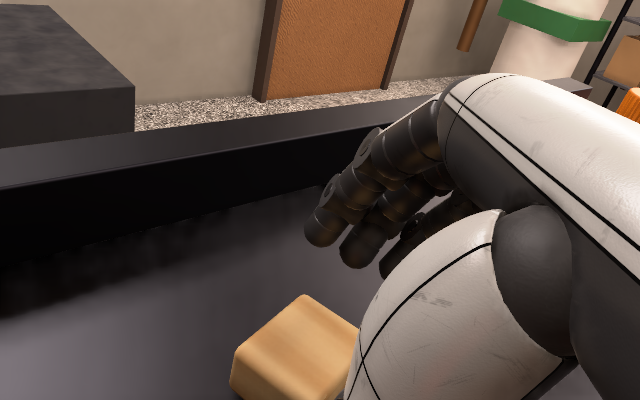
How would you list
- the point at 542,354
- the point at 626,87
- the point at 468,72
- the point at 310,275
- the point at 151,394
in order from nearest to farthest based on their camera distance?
the point at 542,354, the point at 151,394, the point at 310,275, the point at 626,87, the point at 468,72

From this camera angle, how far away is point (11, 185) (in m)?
0.242

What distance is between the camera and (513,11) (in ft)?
11.007

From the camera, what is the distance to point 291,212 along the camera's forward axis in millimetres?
365

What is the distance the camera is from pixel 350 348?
0.231 m

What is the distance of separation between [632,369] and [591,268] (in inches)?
0.68

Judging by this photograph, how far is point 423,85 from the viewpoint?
13.180ft

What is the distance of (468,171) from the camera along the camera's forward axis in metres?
0.134

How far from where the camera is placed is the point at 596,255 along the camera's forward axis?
8.6 centimetres

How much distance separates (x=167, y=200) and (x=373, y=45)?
3298 mm

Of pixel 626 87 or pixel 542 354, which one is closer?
pixel 542 354

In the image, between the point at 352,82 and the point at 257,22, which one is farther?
the point at 352,82

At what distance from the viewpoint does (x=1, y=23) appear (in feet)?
2.979

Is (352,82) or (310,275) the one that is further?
(352,82)

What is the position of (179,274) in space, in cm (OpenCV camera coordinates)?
(-8.2, 4.3, 28.7)

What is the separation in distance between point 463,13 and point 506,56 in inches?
30.09

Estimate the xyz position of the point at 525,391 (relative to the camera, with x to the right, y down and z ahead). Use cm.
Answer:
(4.2, 3.9, 10.1)

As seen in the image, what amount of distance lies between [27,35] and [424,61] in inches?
139.45

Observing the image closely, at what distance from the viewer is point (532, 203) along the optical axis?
0.109m

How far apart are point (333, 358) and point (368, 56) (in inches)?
133.44

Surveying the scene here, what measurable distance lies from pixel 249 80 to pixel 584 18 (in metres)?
2.187

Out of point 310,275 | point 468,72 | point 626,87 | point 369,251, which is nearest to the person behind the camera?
point 369,251

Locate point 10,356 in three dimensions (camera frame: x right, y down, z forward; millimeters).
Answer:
(-139, 70, 221)
